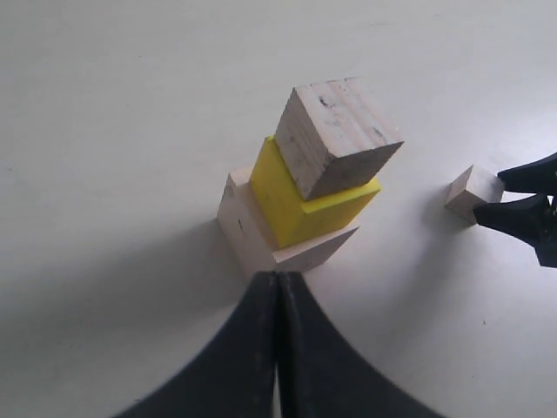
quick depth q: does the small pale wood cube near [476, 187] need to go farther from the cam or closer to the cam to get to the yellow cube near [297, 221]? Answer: Closer
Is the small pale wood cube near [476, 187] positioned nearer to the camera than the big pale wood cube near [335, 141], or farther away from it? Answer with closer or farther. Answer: Farther
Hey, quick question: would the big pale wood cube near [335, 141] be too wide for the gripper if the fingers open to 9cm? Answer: No
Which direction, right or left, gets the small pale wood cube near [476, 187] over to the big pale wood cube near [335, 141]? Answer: Left
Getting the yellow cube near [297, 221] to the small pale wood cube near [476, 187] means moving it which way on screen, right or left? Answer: Right
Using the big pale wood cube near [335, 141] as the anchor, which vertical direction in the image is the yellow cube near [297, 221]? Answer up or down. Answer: Down
